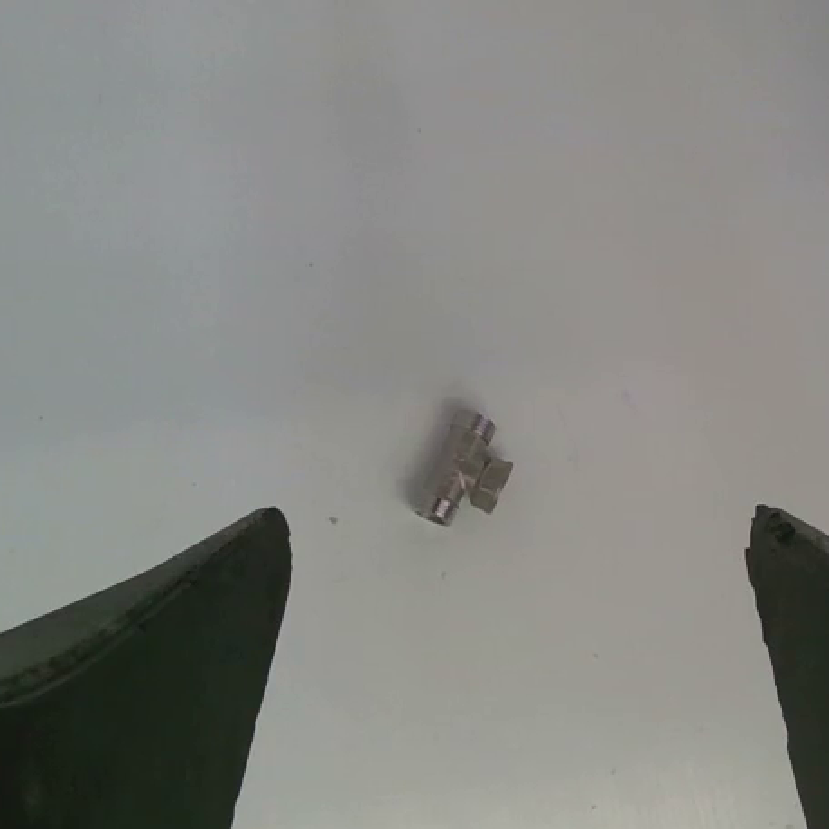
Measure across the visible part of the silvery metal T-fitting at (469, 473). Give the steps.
Actual size ≈ 5.1 cm
Edges: (450, 523), (491, 420)
Size in pixels = √((491 - 450)² + (523 - 420)²) = 111 px
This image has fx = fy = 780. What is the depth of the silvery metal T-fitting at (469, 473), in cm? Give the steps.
Distance = focal length · actual size / size in pixels = 780 · 5.1 / 111 = 35.8 cm
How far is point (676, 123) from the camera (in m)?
0.444
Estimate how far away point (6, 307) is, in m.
0.327
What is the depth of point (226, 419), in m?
0.342
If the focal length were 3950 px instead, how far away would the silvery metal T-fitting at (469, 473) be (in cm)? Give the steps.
Distance = focal length · actual size / size in pixels = 3950 · 5.1 / 111 = 181.5 cm
